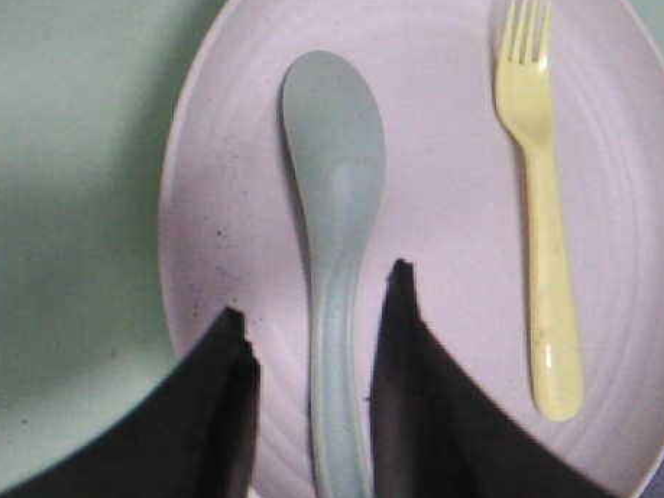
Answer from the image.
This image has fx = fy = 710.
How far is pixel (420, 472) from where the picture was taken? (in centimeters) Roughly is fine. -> about 9 centimeters
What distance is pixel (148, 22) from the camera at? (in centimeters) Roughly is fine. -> about 21 centimeters
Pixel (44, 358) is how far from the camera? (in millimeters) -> about 191 millimeters
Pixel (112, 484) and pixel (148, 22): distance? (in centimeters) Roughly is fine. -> about 17 centimeters
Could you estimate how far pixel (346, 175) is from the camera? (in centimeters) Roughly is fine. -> about 22 centimeters
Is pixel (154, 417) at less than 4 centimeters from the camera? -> no
